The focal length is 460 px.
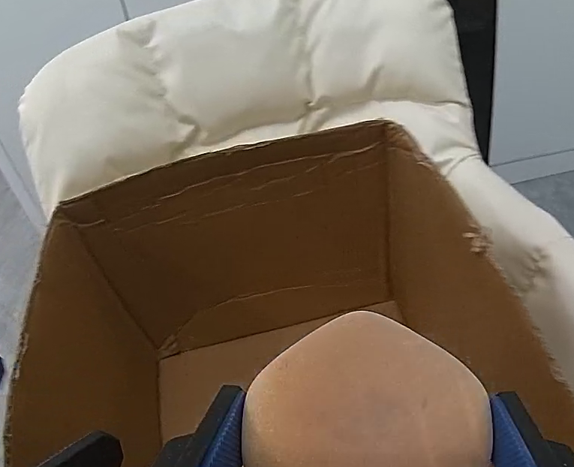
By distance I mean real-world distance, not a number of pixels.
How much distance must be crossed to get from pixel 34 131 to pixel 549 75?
1.101 meters

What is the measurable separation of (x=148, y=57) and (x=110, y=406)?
364 mm

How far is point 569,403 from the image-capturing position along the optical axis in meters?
0.160

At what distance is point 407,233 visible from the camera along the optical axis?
1.192 ft

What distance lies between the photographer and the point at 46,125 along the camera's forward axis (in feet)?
1.481

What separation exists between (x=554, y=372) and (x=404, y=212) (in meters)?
0.200

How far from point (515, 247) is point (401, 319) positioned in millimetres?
141

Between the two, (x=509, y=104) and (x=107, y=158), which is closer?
(x=107, y=158)

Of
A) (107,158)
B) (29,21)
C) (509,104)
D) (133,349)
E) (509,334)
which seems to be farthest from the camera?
(509,104)

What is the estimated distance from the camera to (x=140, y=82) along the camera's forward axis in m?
0.482

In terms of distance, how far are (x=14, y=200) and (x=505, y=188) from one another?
2.030 meters

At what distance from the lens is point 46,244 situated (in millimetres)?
308

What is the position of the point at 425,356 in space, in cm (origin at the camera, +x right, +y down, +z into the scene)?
(3.6, 3.2, 11.3)

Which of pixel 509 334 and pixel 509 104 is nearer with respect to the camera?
pixel 509 334

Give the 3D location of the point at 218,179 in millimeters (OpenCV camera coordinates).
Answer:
(-54, -43, 358)

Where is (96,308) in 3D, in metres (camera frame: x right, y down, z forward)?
(-0.161, 0.059, 0.360)

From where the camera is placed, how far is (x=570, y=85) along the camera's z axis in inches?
39.29

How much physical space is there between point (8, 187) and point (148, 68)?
1.909 m

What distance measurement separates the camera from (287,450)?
0.316ft

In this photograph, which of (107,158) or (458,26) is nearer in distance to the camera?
(107,158)

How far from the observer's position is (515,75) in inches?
38.32

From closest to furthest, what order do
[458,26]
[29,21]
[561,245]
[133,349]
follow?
[561,245], [133,349], [29,21], [458,26]

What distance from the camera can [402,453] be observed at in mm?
94
